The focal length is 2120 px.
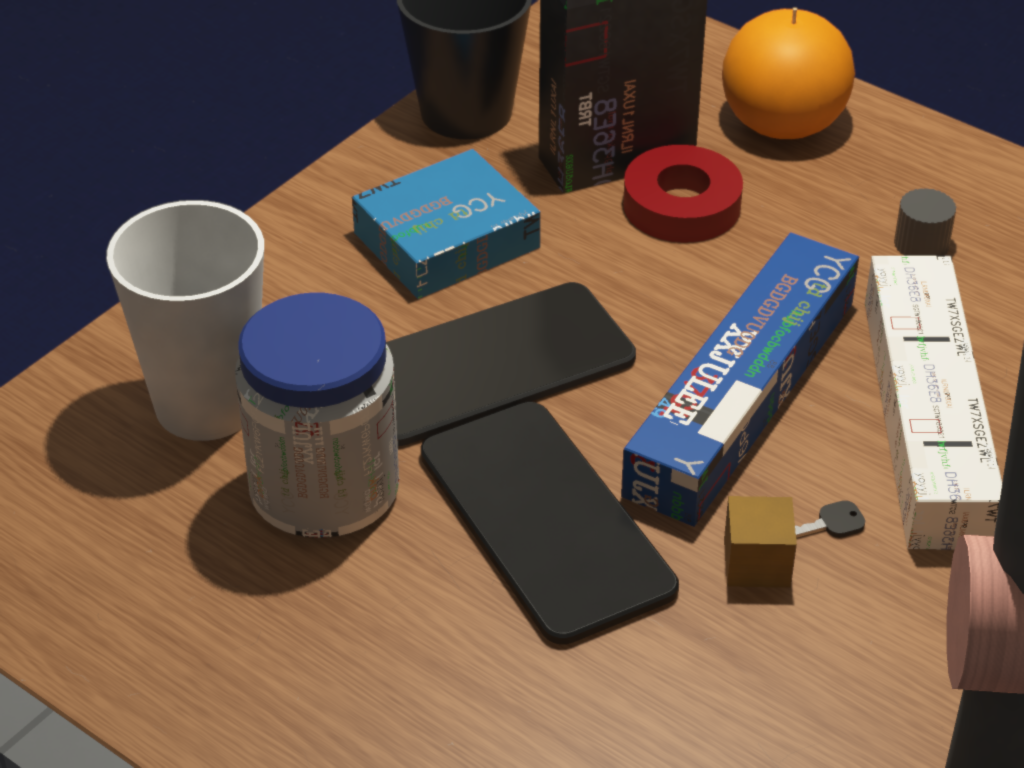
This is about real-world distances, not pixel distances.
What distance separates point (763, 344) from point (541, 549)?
0.570 feet

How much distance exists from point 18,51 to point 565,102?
177.6 cm

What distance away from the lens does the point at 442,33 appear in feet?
4.155

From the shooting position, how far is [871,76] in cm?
281.4

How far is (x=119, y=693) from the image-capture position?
1013 mm

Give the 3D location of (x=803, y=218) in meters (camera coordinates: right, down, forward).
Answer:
(0.175, -0.099, 1.276)

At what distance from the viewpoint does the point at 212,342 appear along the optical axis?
108.1cm

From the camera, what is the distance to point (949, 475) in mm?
1068

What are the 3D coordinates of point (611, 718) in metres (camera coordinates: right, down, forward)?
(0.047, 0.158, 1.002)

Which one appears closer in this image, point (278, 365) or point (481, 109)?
point (278, 365)

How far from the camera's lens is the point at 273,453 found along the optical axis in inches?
41.10

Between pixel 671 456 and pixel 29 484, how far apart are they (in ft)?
1.104

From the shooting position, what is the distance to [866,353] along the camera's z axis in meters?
1.188

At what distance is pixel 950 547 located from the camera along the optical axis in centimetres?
107.8

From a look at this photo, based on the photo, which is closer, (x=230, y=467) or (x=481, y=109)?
(x=230, y=467)

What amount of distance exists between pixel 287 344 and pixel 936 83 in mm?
1929

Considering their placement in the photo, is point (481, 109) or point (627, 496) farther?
point (481, 109)
